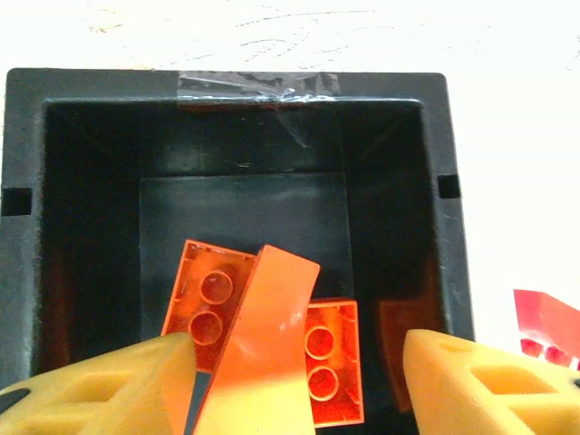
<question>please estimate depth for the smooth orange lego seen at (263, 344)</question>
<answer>around 0.101 metres</answer>
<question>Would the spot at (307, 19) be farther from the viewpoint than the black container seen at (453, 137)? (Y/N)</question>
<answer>Y</answer>
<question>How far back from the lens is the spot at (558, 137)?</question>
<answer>around 0.195 metres</answer>
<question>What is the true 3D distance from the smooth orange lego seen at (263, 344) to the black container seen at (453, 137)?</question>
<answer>around 0.081 metres</answer>
